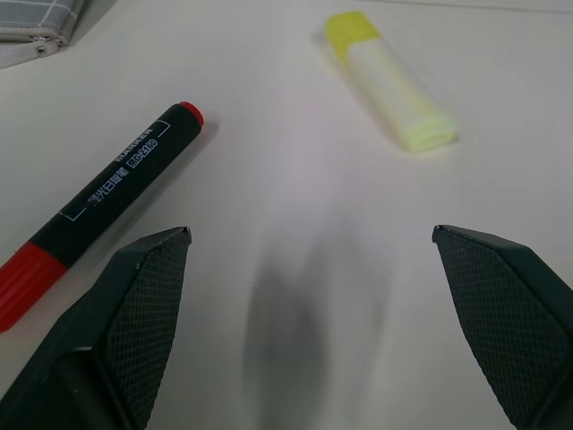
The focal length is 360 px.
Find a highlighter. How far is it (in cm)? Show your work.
Pixel: (389, 80)
Edge pixels: (366, 102), (405, 69)
Apparent span = sqrt((405 - 366)**2 + (102 - 69)**2) = 51 px
Real span ~ 2.7 cm
Depth = focal length * real span / apparent span = 360 * 2.7 / 51 = 19.1 cm
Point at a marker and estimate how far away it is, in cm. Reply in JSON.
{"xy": [98, 206], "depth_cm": 15.0}
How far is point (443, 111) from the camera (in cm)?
18.5
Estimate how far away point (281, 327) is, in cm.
12.7
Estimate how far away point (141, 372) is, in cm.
6.6
